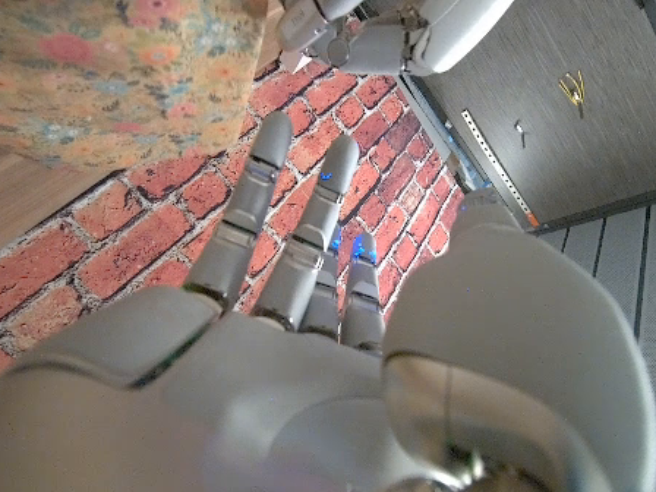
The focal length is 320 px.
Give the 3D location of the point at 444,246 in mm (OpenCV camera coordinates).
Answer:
(356, 3, 962)

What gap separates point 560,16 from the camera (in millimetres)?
1483

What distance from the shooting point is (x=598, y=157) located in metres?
1.707

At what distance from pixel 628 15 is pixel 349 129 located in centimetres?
147.4

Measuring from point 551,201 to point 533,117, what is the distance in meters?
0.536

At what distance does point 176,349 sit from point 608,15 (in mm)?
2062

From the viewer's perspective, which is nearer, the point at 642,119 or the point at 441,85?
the point at 642,119

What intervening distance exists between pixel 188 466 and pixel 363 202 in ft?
2.624

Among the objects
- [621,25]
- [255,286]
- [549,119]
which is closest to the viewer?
[255,286]

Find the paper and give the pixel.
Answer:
[66,56]

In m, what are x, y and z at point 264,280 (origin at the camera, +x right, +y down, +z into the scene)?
(-0.123, 0.064, 0.653)

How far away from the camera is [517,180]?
2063 mm

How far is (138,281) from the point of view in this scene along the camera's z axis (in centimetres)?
55.4

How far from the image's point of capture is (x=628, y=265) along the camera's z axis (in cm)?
151.9

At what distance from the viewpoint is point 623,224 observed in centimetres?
171.3

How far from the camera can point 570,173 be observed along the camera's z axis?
6.029 ft

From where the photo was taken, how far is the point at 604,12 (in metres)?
1.385

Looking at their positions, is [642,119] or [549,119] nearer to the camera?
[642,119]
